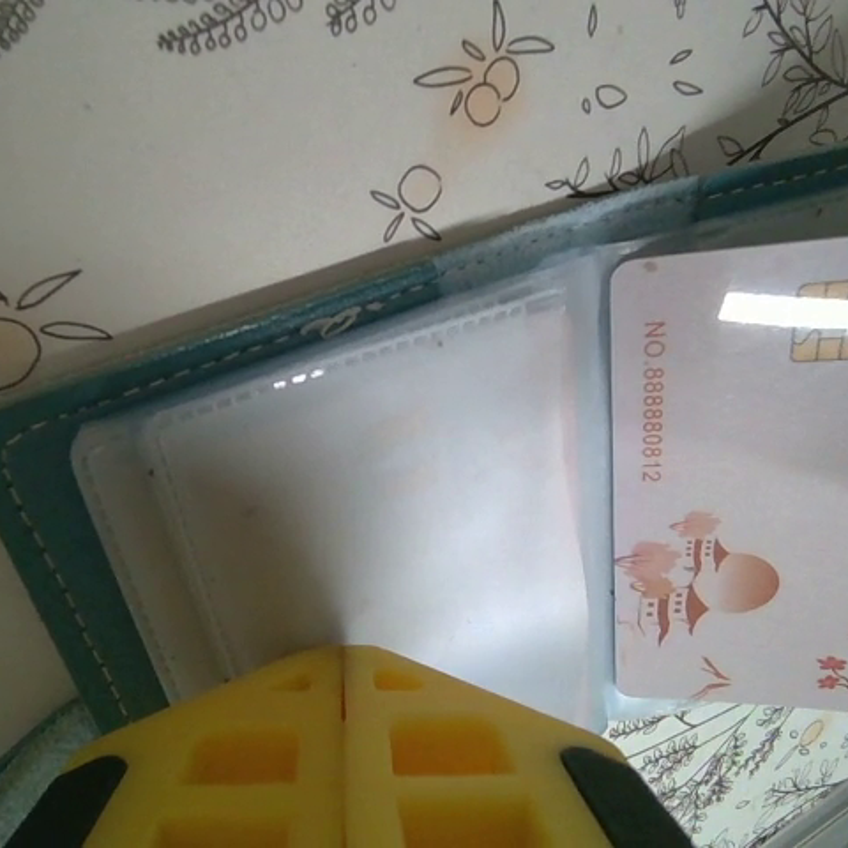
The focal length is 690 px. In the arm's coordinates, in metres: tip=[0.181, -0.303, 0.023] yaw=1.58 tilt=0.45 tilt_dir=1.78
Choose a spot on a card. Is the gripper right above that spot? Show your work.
Card: pixel (749, 354)
Going straight down, the gripper lands at: (312, 634)
Error right in the picture ~ 0.058 m
Error up in the picture ~ 0.040 m
Picture right, in the arm's axes = (cos(yaw), sin(yaw)) = (cos(1.58), sin(1.58)) = (-0.009, 1.000)
Picture up, in the arm's axes = (-sin(yaw), cos(yaw)) = (-1.000, -0.009)
Move = error right * picture right + error up * picture up = 0.058 * (-0.009, 1.000) + 0.040 * (-1.000, -0.009) = (-0.041, 0.058) m
Goal = tip + move = (0.181, -0.303) + (-0.041, 0.058) = (0.140, -0.245) m
Distance to move = sqrt((-0.041)**2 + 0.058**2) = 0.071 m
Lined up (within 0.02 m)? 0.071 >= 0.02, so no
